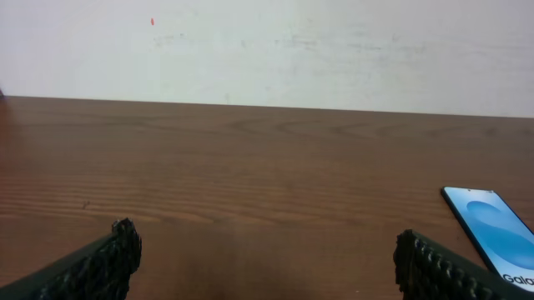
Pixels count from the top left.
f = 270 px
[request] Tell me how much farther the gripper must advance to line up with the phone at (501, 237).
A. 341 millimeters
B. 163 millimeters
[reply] B.
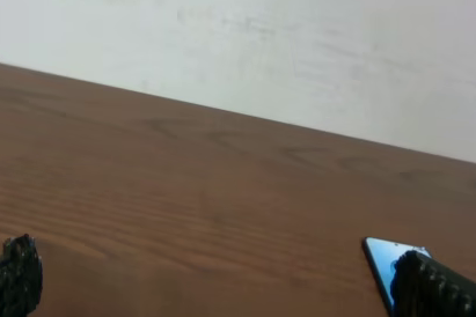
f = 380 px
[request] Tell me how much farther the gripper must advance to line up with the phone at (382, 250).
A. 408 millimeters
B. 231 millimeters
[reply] B.
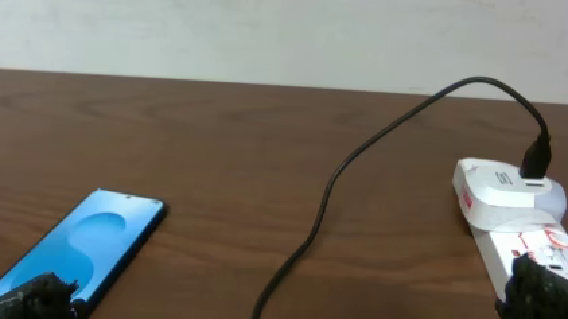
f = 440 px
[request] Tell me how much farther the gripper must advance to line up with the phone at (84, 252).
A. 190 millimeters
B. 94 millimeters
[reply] A.
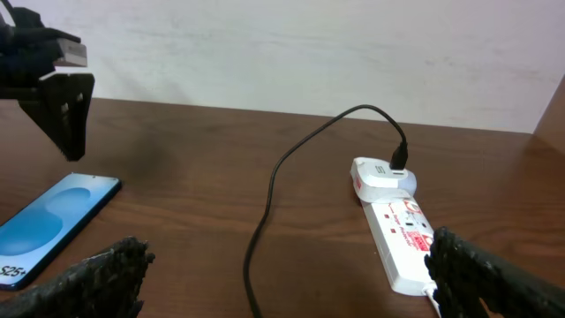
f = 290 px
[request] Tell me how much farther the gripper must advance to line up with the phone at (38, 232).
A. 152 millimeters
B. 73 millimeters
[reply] A.
